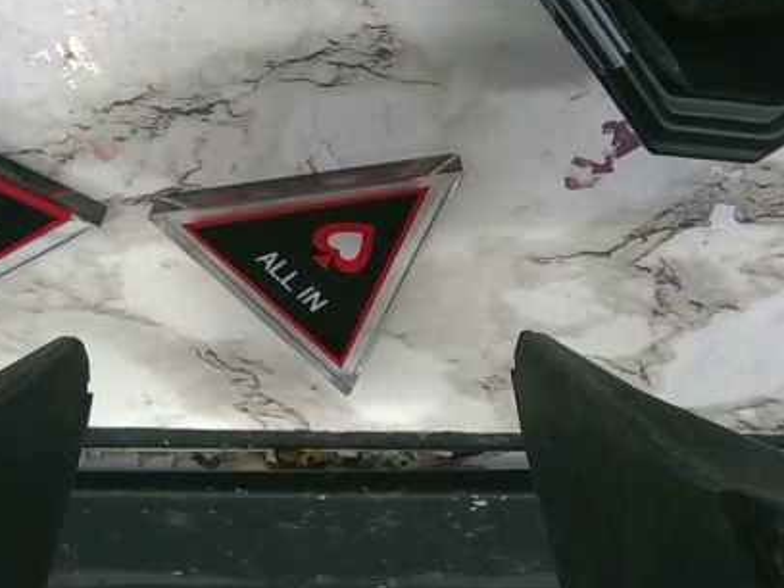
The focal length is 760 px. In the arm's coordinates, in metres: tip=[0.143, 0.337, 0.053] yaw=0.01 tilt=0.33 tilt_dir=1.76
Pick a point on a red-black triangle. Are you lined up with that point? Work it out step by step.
Red-black triangle: at (318, 260)
Going straight down, the gripper lands at: (315, 262)
Offset right in the picture ≈ 0.000 m
Offset up in the picture ≈ 0.001 m
Picture right, in the arm's axes = (cos(yaw), sin(yaw)) = (cos(0.01), sin(0.01)) = (1.000, 0.010)
Picture up, in the arm's axes = (-sin(yaw), cos(yaw)) = (-0.010, 1.000)
Move = offset right × picture right + offset up × picture up = 0.000 × (1.000, 0.010) + 0.001 × (-0.010, 1.000) = (0.000, 0.001) m
Goal = tip + move = (0.143, 0.337) + (0.000, 0.001) = (0.143, 0.338) m
Distance to move = √(0.000² + 0.001²) = 0.001 m
Lined up (within 0.02 m)? 0.001 < 0.02, so yes
